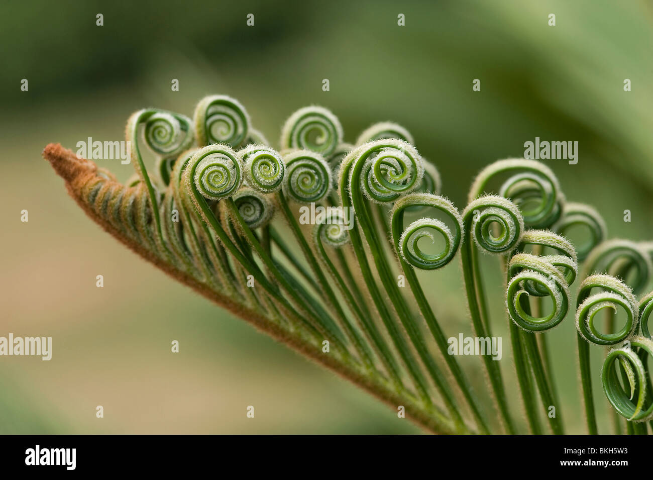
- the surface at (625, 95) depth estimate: 222 mm
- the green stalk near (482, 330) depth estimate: 156 mm
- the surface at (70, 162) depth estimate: 156 mm
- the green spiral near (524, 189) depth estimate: 169 mm
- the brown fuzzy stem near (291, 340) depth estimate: 162 mm
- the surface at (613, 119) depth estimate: 228 mm
